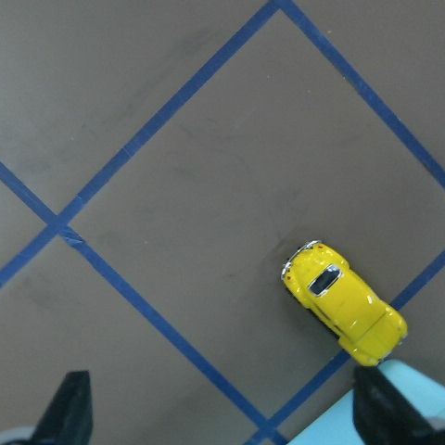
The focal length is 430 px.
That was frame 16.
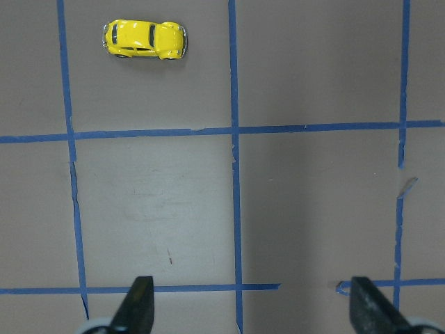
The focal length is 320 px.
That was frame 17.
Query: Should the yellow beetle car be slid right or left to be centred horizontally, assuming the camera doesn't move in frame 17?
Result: Right
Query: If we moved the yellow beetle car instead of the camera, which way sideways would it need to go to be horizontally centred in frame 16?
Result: Left
